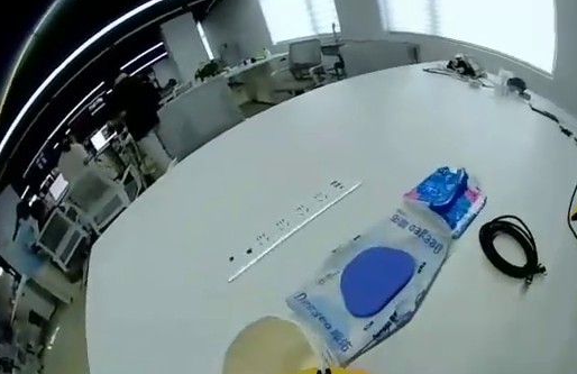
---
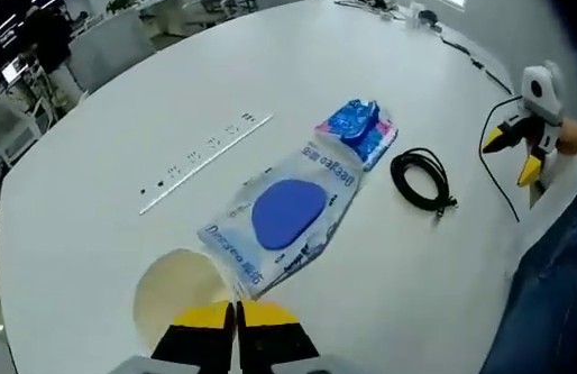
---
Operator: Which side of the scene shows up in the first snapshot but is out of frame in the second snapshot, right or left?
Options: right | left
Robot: left
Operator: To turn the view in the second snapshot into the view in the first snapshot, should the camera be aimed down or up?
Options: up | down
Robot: up
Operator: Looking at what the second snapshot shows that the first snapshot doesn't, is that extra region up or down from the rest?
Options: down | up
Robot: down
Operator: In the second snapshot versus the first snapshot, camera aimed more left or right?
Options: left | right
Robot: right
